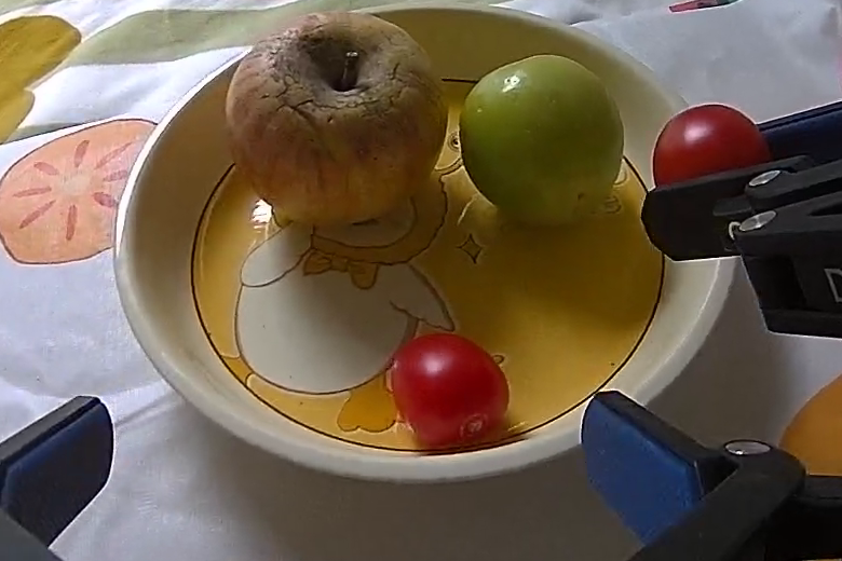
**Question:** Which is it in the photo: is the plate seen at (273,324) to the left or to the right of the red tomato seen at (447,387)?
**Answer:** left

**Question:** Is the wrinkled apple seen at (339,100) less broad than 3 centimeters?
**Answer:** no

**Question:** Hey, in this wrist-cam shot, is the wrinkled apple down or up from the red tomato seen at (447,387)?
**Answer:** up

